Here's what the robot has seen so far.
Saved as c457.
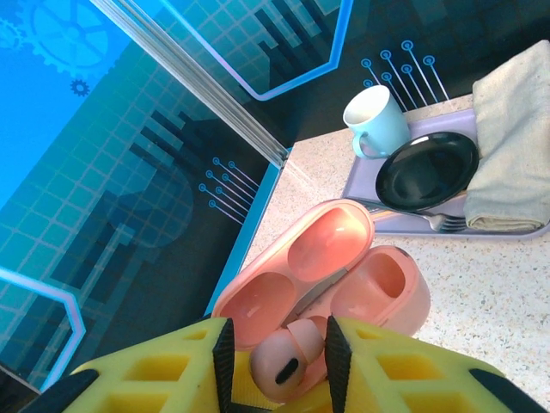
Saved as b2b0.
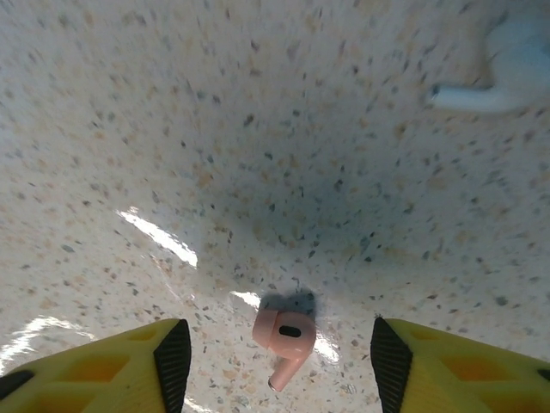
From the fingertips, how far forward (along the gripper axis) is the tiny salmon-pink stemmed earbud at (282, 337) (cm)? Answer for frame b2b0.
About 1.2 cm.
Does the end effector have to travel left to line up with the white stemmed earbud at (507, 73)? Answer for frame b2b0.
No.
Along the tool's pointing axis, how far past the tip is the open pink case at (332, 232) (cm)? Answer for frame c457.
About 2.2 cm, forward only.
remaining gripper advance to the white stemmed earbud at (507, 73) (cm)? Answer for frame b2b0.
The white stemmed earbud at (507, 73): 2.8 cm.
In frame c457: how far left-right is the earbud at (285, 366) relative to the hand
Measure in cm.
It comes to 0.1 cm to the right.
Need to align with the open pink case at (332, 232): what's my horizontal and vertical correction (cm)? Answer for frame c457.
1.6 cm to the right and 2.0 cm up, then it's aligned.
